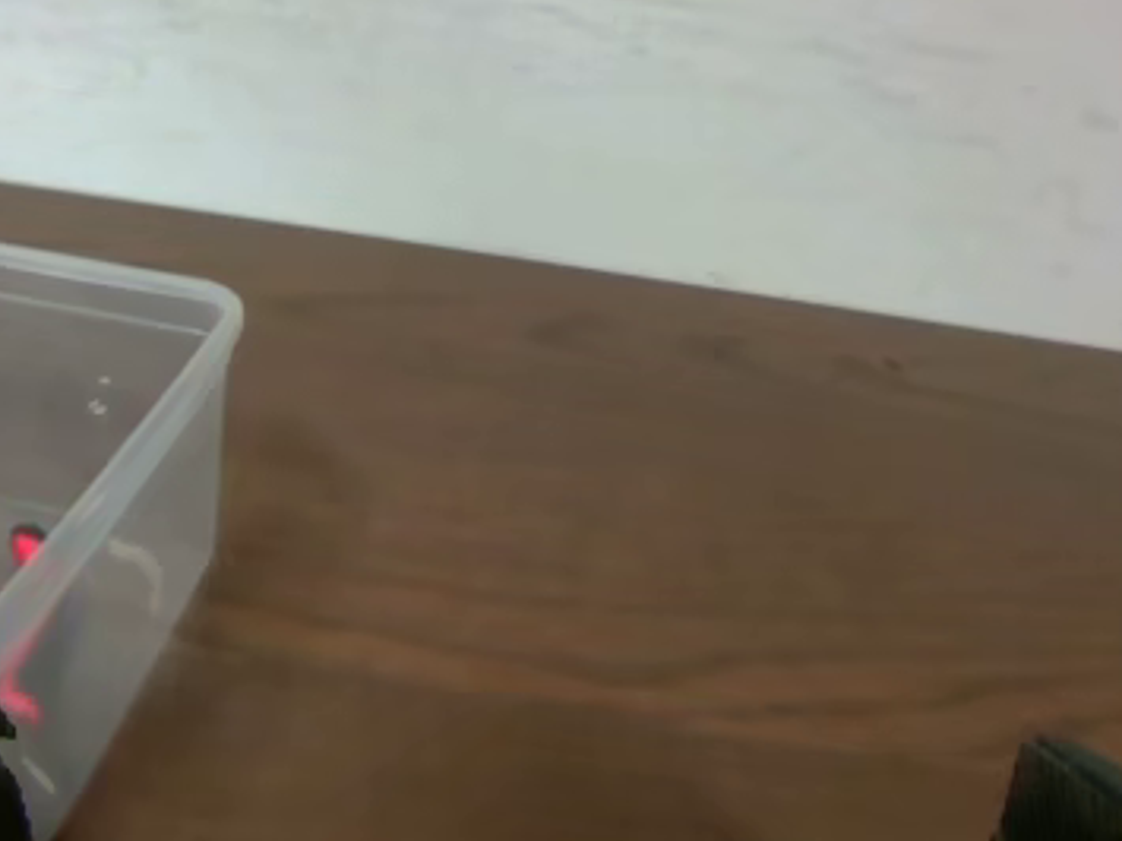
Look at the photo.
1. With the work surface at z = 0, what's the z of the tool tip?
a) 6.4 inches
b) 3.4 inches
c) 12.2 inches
a
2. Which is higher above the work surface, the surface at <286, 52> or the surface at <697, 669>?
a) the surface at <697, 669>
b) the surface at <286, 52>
b
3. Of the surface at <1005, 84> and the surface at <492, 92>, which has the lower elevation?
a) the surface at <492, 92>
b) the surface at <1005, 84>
a
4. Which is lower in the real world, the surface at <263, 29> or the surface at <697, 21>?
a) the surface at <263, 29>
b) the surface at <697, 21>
a
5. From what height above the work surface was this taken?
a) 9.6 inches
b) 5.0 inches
a
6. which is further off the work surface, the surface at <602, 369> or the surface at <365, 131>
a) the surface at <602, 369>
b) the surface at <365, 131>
b
